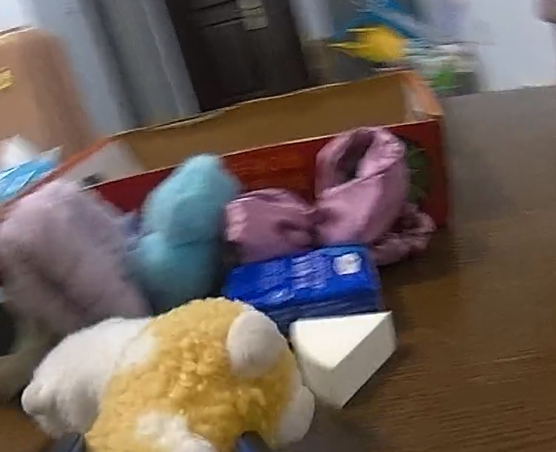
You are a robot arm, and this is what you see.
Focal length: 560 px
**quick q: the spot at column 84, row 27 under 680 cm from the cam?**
yes

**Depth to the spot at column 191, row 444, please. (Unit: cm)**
11 cm, roughly.

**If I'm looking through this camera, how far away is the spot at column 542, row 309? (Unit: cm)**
25 cm, roughly.

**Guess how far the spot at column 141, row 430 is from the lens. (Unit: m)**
It's about 0.12 m away.

